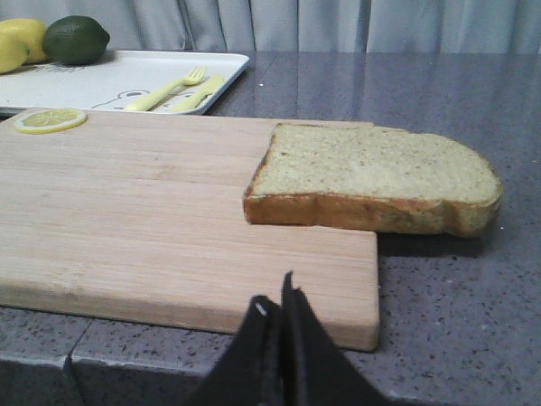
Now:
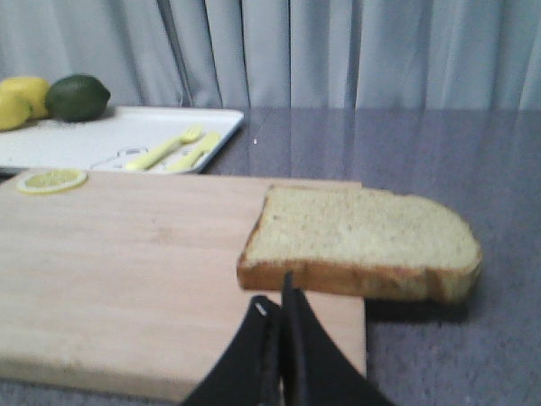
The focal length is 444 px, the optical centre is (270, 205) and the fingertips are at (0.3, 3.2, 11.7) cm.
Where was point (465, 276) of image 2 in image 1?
[484, 209]
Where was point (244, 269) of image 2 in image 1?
[251, 203]
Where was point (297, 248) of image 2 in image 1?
[307, 182]
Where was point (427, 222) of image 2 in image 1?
[443, 158]
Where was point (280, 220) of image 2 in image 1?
[288, 156]
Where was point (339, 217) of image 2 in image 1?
[350, 153]
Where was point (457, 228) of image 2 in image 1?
[475, 164]
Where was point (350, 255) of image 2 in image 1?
[363, 189]
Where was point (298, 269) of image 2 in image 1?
[307, 201]
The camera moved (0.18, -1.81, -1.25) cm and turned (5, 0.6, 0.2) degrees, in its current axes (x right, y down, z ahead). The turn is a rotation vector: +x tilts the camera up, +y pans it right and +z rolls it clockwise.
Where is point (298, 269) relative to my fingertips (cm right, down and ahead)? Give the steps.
Match in image 1: (307, 201)
Lens distortion: small
Without the rotation = (307, 201) rotated by (-5, -0.6, -0.2) degrees = (302, 240)
Parallax in y = 240 − 269 = -29 px
Pixels from centre = 240 − 205 = 35 px
Depth = (focal length × move down − pixels from centre × move ahead) ÷ parallax = (444 × (-1.81) − 35 × (-1.25)) ÷ (-29) = (-803.64 − (-43.75)) ÷ (-29) = -759.89 ÷ (-29) = 26.2 cm
Right of the camera = (x − centre x) × depth ÷ focal length = (298 − 270) × 26.2 ÷ 444 = 1.7 cm
Down from the camera = (y − centre y) × depth ÷ focal length = (269 − 205) × 26.2 ÷ 444 = 3.8 cm
Offset = (right, down, depth) − fingertips = (1.7, 3.8, 26.2) − (0.3, 3.2, 11.7) = (1.4, 0.6, 14.5) cm
If I closed now, would that point be between the fingertips? no
